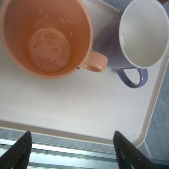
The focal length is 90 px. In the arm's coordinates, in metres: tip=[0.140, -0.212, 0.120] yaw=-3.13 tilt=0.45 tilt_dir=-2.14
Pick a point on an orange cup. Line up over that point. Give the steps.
Orange cup: pixel (43, 36)
Where the gripper would land: (58, 104)
Error right in the picture: about -0.026 m
Error up in the picture: about 0.121 m
Picture right, in the arm's axes = (cos(yaw), sin(yaw)) = (cos(-3.13), sin(-3.13)) = (-1.000, -0.012)
Picture up, in the arm's axes = (-sin(yaw), cos(yaw)) = (0.012, -1.000)
Move = error right * picture right + error up * picture up = -0.026 * (-1.000, -0.012) + 0.121 * (0.012, -1.000) = (0.027, -0.121) m
Goal = tip + move = (0.140, -0.212) + (0.027, -0.121) = (0.167, -0.333) m
Length of the move = sqrt(0.027^2 + (-0.121)^2) = 0.124 m
Already lined up (within 0.02 m)? 0.124 >= 0.02, so no
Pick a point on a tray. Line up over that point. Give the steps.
Tray: pixel (22, 105)
Where the gripper would land: (58, 104)
Error right in the picture: about -0.068 m
Error up in the picture: about 0.003 m
Picture right, in the arm's axes = (cos(yaw), sin(yaw)) = (cos(-3.13), sin(-3.13)) = (-1.000, -0.012)
Picture up, in the arm's axes = (-sin(yaw), cos(yaw)) = (0.012, -1.000)
Move = error right * picture right + error up * picture up = -0.068 * (-1.000, -0.012) + 0.003 * (0.012, -1.000) = (0.068, -0.002) m
Goal = tip + move = (0.140, -0.212) + (0.068, -0.002) = (0.208, -0.214) m
Length of the move = sqrt(0.068^2 + (-0.002)^2) = 0.068 m
Already lined up (within 0.02 m)? 0.068 >= 0.02, so no
